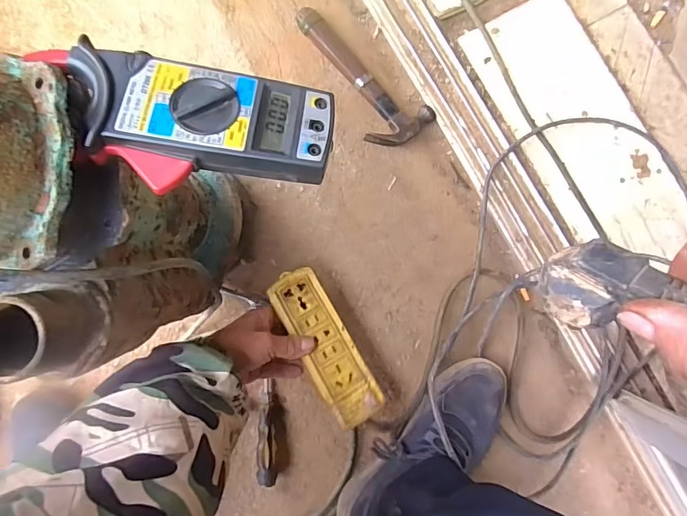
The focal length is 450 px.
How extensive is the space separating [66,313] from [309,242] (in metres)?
0.37

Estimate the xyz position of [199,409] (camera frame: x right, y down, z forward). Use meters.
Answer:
(-0.122, 0.128, 0.403)

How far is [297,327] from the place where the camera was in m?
0.55

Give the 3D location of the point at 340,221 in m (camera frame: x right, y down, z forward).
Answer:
(-0.003, -0.054, 0.640)

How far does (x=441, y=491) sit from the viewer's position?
458 mm

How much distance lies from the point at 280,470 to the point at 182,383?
282 millimetres

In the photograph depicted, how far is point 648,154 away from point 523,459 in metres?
0.51

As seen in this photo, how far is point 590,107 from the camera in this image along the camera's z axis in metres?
0.70

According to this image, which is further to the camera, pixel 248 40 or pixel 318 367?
pixel 248 40

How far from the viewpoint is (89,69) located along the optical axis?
0.991ft

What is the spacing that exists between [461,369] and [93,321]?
1.482 ft

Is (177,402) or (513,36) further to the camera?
(513,36)

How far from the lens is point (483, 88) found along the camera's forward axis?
0.70 m

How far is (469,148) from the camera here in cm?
68.8

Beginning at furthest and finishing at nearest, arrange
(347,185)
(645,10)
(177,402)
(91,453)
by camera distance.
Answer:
(645,10) → (347,185) → (177,402) → (91,453)

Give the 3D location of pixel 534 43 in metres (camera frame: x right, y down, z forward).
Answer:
(0.311, -0.351, 0.702)

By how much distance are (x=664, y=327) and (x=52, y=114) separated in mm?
330

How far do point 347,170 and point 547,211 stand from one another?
1.051 ft

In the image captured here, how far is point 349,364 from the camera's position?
0.55 metres

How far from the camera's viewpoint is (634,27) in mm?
719

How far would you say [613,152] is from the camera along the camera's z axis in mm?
703

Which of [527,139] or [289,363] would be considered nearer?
[289,363]

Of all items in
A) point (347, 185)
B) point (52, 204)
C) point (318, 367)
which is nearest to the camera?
point (52, 204)
